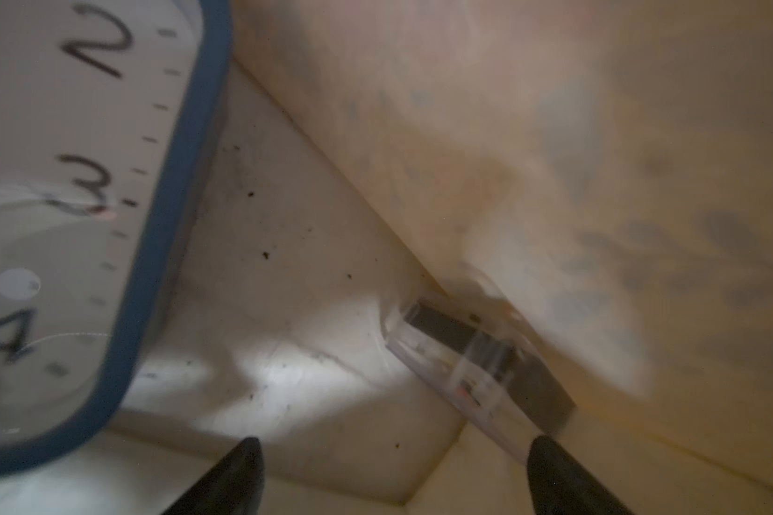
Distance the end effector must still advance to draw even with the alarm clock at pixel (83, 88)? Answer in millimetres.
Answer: The remaining forward travel before the fingers are even with the alarm clock at pixel (83, 88) is 8 millimetres.
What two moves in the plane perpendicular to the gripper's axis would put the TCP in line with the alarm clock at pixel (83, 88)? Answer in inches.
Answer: The sideways and vertical offset from the gripper's axis to the alarm clock at pixel (83, 88) is 2.4 inches left and 3.6 inches up.
